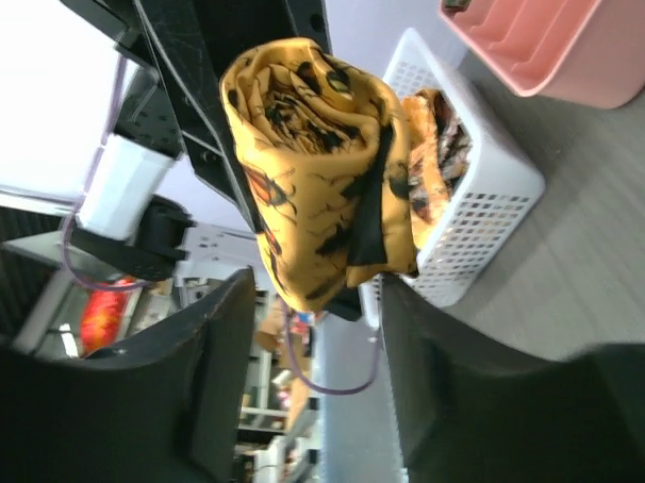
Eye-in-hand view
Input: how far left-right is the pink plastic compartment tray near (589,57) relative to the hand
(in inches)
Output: right: 7 inches
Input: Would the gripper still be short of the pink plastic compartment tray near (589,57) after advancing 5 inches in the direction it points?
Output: yes
